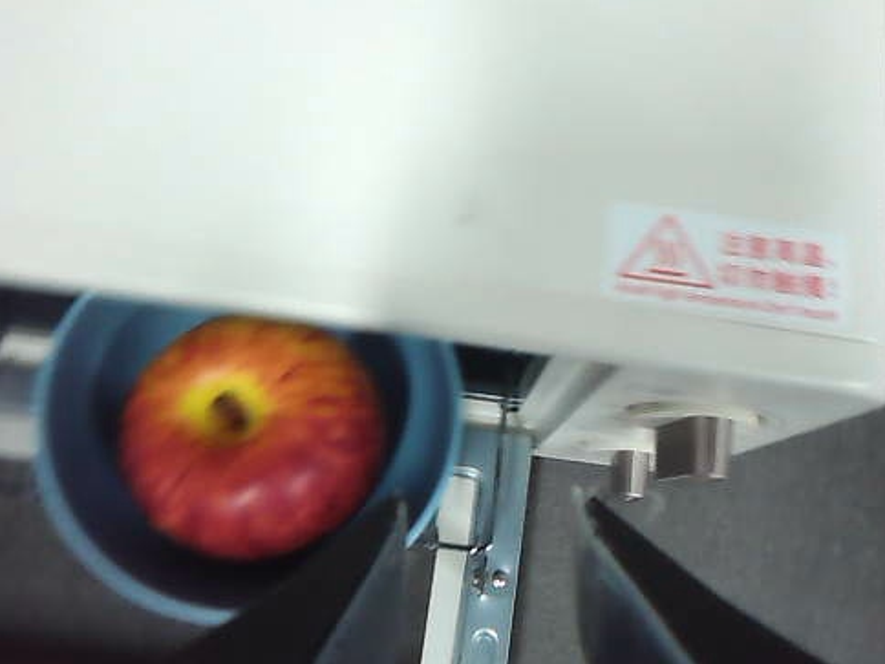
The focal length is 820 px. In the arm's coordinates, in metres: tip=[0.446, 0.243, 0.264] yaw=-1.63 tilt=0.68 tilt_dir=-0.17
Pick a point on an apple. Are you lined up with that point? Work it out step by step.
Apple: pixel (253, 425)
Going straight down, the gripper lands at: (444, 576)
Gap right in the image ≈ -0.058 m
Gap up in the image ≈ 0.034 m
Image right, in the arm's axes = (cos(yaw), sin(yaw)) = (cos(-1.63), sin(-1.63)) = (-0.059, -0.998)
Image up, in the arm's axes = (-sin(yaw), cos(yaw)) = (0.998, -0.059)
Move = gap right * image right + gap up * image up = -0.058 * (-0.059, -0.998) + 0.034 * (0.998, -0.059) = (0.037, 0.056) m
Target = tip + move = (0.446, 0.243) + (0.037, 0.056) = (0.483, 0.299) m
Distance to move = sqrt(0.037^2 + 0.056^2) = 0.067 m
Lined up (within 0.02 m)? 0.067 >= 0.02, so no
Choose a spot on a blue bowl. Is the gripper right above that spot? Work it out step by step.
Blue bowl: pixel (106, 337)
Going straight down, the gripper lands at: (444, 576)
Gap right in the image ≈ -0.103 m
Gap up in the image ≈ 0.061 m
Image right, in the arm's axes = (cos(yaw), sin(yaw)) = (cos(-1.63), sin(-1.63)) = (-0.059, -0.998)
Image up, in the arm's axes = (-sin(yaw), cos(yaw)) = (0.998, -0.059)
Move = gap right * image right + gap up * image up = -0.103 * (-0.059, -0.998) + 0.061 * (0.998, -0.059) = (0.067, 0.099) m
Target = tip + move = (0.446, 0.243) + (0.067, 0.099) = (0.513, 0.342) m
Distance to move = sqrt(0.067^2 + 0.099^2) = 0.120 m
Lined up (within 0.02 m)? 0.120 >= 0.02, so no
